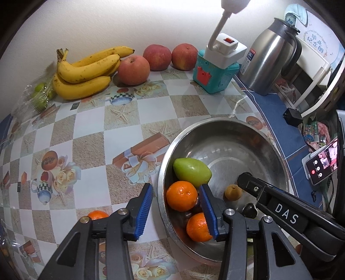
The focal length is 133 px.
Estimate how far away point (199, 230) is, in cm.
13.7
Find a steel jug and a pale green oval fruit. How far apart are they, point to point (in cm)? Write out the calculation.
Steel jug: pixel (269, 60), depth ≈ 23.6 cm
Pale green oval fruit: pixel (192, 175), depth ≈ 16.6 cm
Difference across the image ≈ 38.5 cm
Depth difference = 23.6 - 16.6 = 7.0 cm
Distance = √(difference across the image² + depth difference²) = √(38.5² + 7.0²) = 39.1 cm
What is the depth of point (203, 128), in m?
0.20
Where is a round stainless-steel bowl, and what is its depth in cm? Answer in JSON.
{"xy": [215, 120], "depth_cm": 20.7}
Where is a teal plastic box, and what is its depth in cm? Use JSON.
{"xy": [213, 75], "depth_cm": 23.7}
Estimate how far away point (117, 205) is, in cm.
16.7
